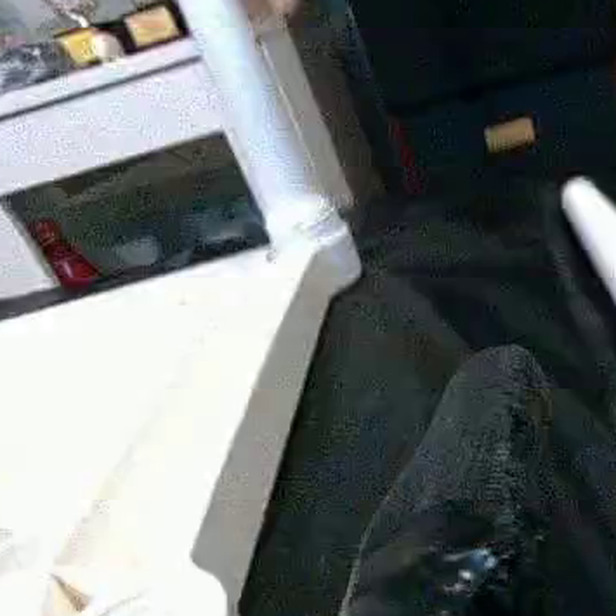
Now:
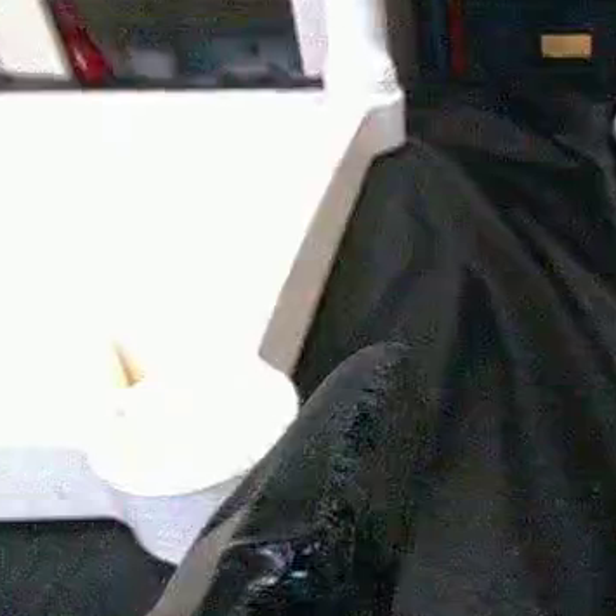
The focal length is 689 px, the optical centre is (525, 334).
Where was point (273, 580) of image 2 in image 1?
on the gripper
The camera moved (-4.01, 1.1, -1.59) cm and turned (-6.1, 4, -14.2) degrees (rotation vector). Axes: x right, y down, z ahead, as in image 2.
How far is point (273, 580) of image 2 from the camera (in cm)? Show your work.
In image 1: it moves with the camera, so can't triangulate
Estimated depth ≈ 6.2 cm
